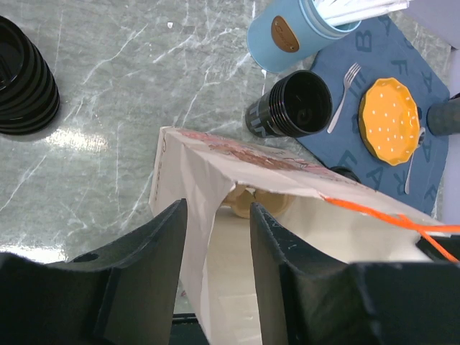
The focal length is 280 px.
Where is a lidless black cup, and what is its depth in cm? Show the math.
Location: (298, 104)
Opposite edges: (249, 130), (328, 90)
Size in the image = √((328 - 249)² + (130 - 90)²) = 89 px
True size ≈ 13.7 cm
Distance from the camera = focal length · true size / size in the image = 280 · 13.7 / 89 = 43.1 cm
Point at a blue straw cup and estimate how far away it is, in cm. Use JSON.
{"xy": [295, 32], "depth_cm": 40.2}
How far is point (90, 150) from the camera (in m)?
0.376
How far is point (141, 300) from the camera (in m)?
0.073
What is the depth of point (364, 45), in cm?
61.6
